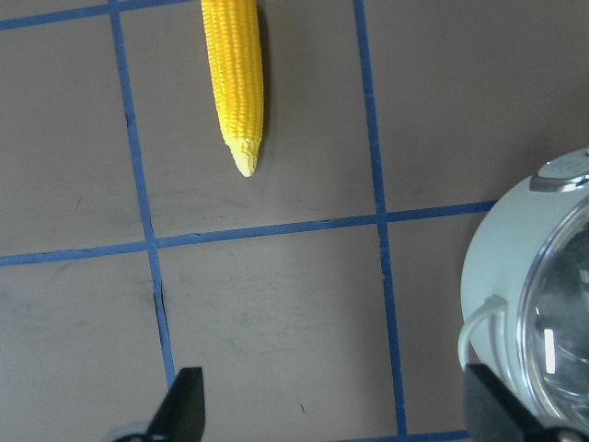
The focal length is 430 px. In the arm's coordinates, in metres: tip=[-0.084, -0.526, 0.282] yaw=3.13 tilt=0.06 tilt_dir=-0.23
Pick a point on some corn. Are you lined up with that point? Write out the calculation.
Corn: pixel (232, 31)
Going straight down, the gripper lands at: (324, 253)
Gap right in the image ≈ -0.080 m
Gap up in the image ≈ 0.206 m
Image right, in the arm's axes = (cos(yaw), sin(yaw)) = (cos(3.13), sin(3.13)) = (-1.000, 0.012)
Image up, in the arm's axes = (-sin(yaw), cos(yaw)) = (-0.012, -1.000)
Move = gap right × image right + gap up × image up = -0.080 × (-1.000, 0.012) + 0.206 × (-0.012, -1.000) = (0.078, -0.207) m
Target = tip + move = (-0.084, -0.526) + (0.078, -0.207) = (-0.006, -0.733) m
Distance to move = √(0.078² + (-0.207)²) = 0.221 m
Lined up (within 0.02 m)? 0.221 ≥ 0.02, so no
